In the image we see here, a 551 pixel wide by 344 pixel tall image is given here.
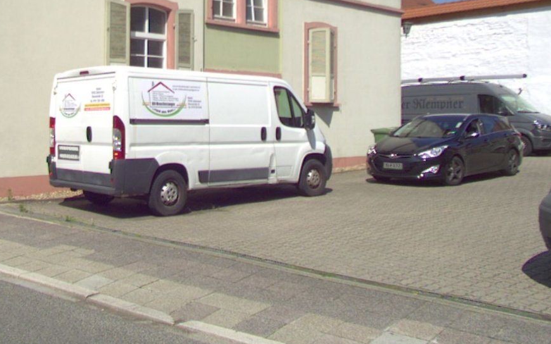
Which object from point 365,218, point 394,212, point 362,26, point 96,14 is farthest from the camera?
point 362,26

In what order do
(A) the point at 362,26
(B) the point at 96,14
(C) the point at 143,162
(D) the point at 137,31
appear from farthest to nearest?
(A) the point at 362,26 → (D) the point at 137,31 → (B) the point at 96,14 → (C) the point at 143,162

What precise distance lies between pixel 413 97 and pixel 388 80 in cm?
600

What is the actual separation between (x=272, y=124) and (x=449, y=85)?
14.8m

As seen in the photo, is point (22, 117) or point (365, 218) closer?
point (365, 218)

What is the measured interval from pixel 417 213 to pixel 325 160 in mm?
2511

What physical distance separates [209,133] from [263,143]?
1228 mm

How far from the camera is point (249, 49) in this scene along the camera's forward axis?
14.8m

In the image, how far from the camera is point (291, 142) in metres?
11.4

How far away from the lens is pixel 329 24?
17066mm

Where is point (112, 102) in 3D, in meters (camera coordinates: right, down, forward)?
(-2.28, -0.95, 8.66)

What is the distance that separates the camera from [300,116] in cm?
1155

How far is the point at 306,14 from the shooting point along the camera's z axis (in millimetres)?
16307

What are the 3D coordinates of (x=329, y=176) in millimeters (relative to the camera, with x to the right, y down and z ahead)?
(959, 70, 12246)

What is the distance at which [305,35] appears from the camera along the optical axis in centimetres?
1630

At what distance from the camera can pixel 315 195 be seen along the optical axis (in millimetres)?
11936

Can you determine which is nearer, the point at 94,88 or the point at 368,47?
the point at 94,88

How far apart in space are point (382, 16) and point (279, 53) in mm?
4680

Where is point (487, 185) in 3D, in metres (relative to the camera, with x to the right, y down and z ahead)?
(4.40, 0.22, 14.80)

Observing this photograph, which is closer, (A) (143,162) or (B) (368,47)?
(A) (143,162)

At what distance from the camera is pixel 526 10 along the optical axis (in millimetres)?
24652

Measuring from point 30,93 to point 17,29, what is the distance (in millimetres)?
1135

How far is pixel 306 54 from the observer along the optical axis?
1636 centimetres
